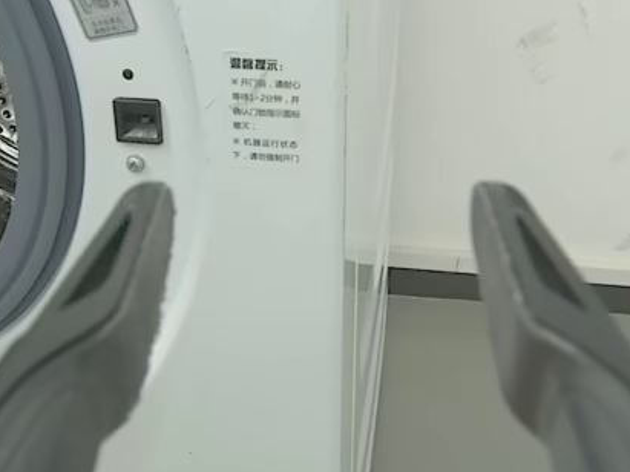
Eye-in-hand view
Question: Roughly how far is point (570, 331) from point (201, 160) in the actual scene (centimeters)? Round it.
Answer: ~28 cm

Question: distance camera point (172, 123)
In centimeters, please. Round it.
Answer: ~35 cm

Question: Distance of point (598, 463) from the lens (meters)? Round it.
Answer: ~0.08 m

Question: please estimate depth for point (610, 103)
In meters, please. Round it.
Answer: ~0.90 m

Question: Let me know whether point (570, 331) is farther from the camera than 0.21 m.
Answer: nope

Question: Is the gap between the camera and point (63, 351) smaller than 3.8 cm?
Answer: nope

